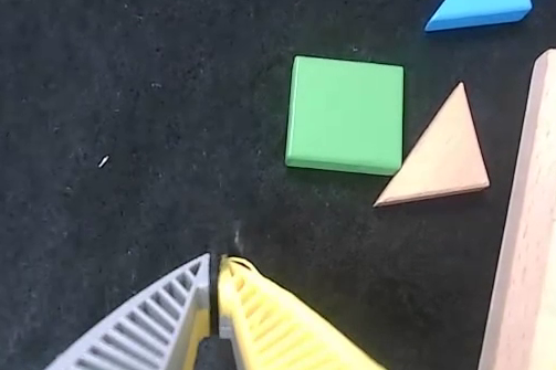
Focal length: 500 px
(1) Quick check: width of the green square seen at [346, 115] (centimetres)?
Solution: Close to 3.4 centimetres.
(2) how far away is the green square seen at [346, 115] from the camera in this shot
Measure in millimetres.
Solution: Close to 154 millimetres.
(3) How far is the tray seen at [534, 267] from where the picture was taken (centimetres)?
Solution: The depth is 14.4 centimetres.
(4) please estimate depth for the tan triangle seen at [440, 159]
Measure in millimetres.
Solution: Maybe 153 millimetres.
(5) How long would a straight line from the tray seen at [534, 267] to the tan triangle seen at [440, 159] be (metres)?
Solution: My estimate is 0.040 metres.
